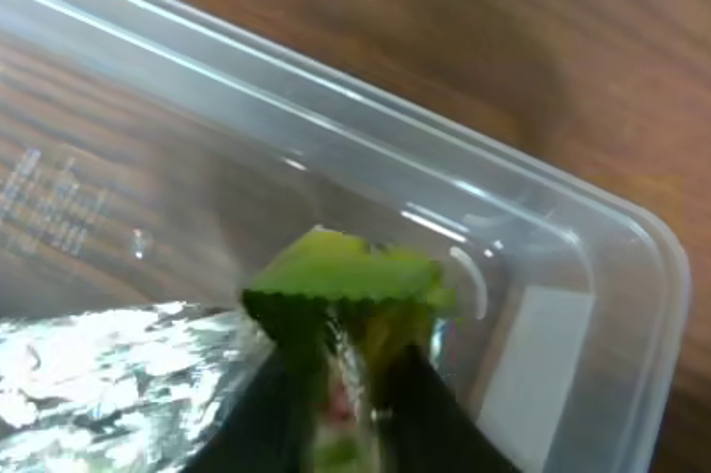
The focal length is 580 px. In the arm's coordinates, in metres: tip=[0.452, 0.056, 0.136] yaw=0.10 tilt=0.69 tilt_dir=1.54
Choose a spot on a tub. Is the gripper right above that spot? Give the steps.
Tub: at (609, 243)
Where the gripper would land: (307, 315)
Offset right in the picture ≈ 0.083 m
Offset up in the picture ≈ 0.024 m
Picture right, in the arm's axes = (cos(yaw), sin(yaw)) = (cos(0.10), sin(0.10)) = (0.995, 0.100)
Picture up, in the arm's axes = (-sin(yaw), cos(yaw)) = (-0.100, 0.995)
Move = offset right · picture right + offset up · picture up = 0.083 · (0.995, 0.100) + 0.024 · (-0.100, 0.995) = (0.080, 0.032) m
New position = tip + move = (0.452, 0.056) + (0.080, 0.032) = (0.532, 0.088) m
Length of the move = √(0.080² + 0.032²) = 0.086 m
Lined up (within 0.02 m)? 0.086 ≥ 0.02, so no
